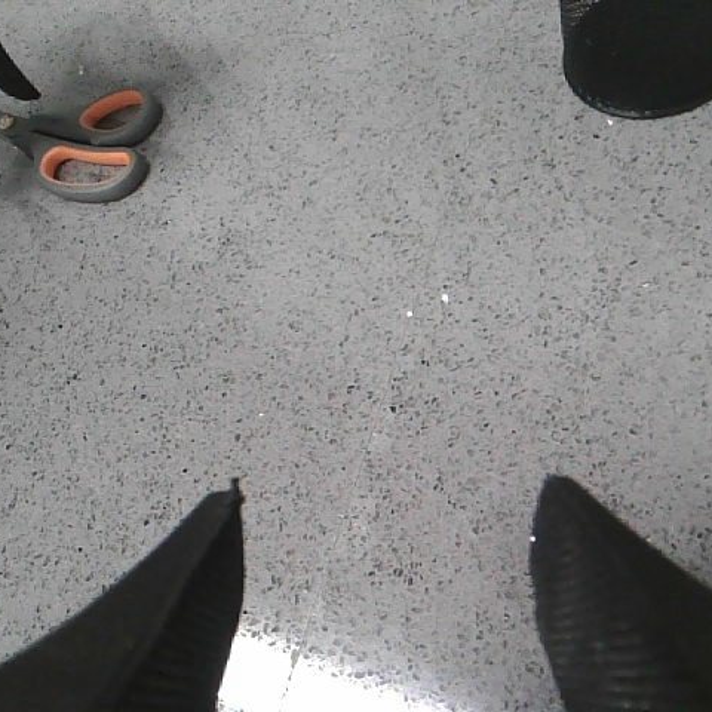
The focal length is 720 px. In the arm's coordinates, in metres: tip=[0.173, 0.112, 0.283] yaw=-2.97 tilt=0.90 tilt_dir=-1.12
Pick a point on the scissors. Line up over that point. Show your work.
Scissors: pixel (76, 141)
Where the gripper would land: (551, 636)
Offset right in the image ≈ -0.241 m
Offset up in the image ≈ 0.290 m
Image right, in the arm's axes = (cos(yaw), sin(yaw)) = (cos(-2.97), sin(-2.97)) = (-0.985, -0.171)
Image up, in the arm's axes = (-sin(yaw), cos(yaw)) = (0.171, -0.985)
Move = offset right × image right + offset up × image up = -0.241 × (-0.985, -0.171) + 0.290 × (0.171, -0.985) = (0.287, -0.244) m
Target = tip + move = (0.173, 0.112) + (0.287, -0.244) = (0.460, -0.132) m
Length of the move = √(0.287² + (-0.244)²) = 0.377 m
Lined up already (within 0.02 m)? 0.377 ≥ 0.02, so no
